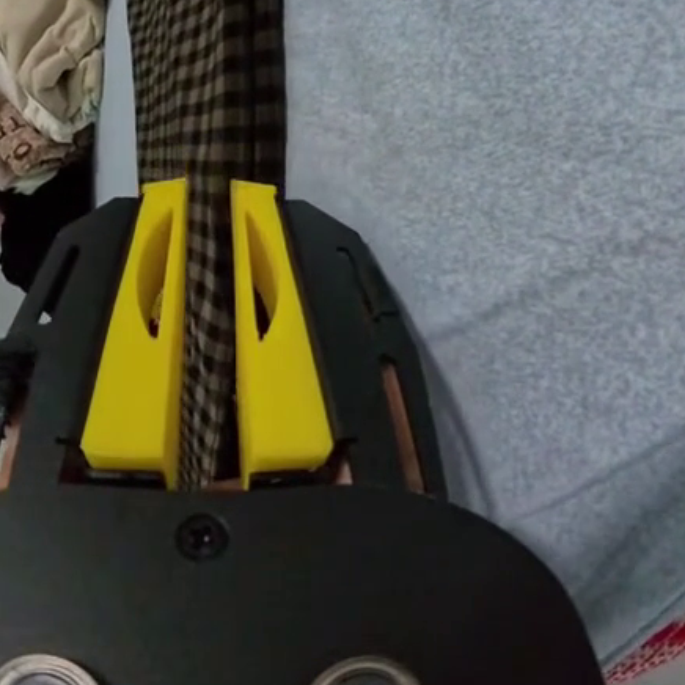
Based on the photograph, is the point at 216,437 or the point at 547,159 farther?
the point at 216,437

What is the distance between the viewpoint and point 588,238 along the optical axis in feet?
0.37

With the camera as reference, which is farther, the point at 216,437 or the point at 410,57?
the point at 216,437

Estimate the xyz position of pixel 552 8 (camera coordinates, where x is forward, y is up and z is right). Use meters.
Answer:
(0.099, 0.087, 0.069)

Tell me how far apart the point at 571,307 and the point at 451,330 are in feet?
0.15

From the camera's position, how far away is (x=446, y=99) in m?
0.14

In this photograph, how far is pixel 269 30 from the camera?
199mm

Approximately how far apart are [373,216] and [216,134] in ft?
0.38

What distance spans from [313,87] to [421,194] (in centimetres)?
9.0

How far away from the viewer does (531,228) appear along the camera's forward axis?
126 mm

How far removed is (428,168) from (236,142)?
0.407ft

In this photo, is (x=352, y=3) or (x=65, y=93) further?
(x=65, y=93)

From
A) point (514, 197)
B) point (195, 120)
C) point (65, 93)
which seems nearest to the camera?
point (514, 197)

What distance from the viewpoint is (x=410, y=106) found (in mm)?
152

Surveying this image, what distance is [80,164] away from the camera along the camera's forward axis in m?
0.94

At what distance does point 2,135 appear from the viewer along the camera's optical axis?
25.76 inches

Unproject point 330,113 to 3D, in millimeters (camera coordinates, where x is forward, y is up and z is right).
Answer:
(188, 105, -1)

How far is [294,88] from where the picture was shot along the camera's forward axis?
0.678ft

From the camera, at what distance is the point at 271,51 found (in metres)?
0.20

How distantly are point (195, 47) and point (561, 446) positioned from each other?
0.32 meters

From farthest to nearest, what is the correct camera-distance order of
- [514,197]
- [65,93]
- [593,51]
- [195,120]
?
1. [65,93]
2. [195,120]
3. [514,197]
4. [593,51]

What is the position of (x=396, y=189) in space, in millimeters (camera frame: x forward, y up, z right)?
(168, 58, 23)

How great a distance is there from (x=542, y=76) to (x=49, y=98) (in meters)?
0.97
